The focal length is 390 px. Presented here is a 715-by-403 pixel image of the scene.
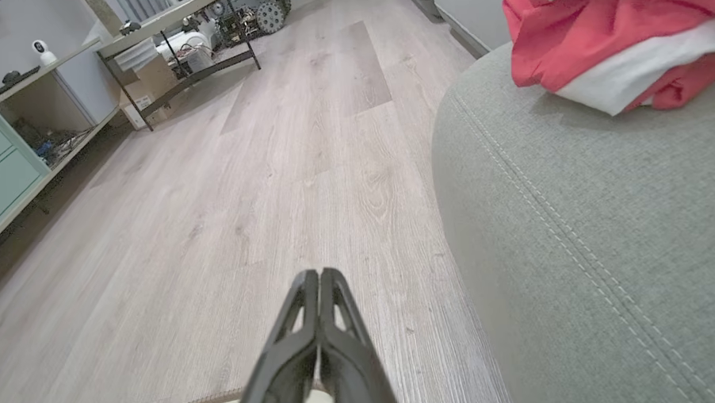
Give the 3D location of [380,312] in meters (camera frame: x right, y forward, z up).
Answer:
(0.040, 0.689, -0.195)

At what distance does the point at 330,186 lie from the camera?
1.06m

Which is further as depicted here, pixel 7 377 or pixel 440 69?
pixel 440 69

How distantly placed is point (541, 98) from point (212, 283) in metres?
0.79

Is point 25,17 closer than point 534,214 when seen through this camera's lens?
No

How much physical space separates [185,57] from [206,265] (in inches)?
85.03

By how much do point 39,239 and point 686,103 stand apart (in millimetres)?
2004

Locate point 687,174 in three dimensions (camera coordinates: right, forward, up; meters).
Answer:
(0.194, 0.251, 0.015)

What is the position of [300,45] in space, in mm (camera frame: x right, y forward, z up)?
(-347, 2394, 934)

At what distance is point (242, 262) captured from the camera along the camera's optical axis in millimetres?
931

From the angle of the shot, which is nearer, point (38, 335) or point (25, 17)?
point (38, 335)

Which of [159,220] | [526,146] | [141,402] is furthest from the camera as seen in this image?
[159,220]

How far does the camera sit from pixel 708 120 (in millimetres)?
269

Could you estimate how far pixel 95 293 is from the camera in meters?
1.06

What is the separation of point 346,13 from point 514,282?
8.520 feet

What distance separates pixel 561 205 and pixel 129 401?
2.678 feet

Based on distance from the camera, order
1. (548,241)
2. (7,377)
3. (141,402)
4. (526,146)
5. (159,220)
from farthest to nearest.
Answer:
1. (159,220)
2. (7,377)
3. (141,402)
4. (526,146)
5. (548,241)

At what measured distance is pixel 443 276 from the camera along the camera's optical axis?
70.9 cm

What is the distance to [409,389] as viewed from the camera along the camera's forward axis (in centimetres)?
56.7

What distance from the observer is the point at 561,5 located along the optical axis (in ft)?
1.02

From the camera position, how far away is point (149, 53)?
2.18 meters

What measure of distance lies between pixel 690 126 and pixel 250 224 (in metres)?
0.93

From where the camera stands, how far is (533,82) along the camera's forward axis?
0.33 m
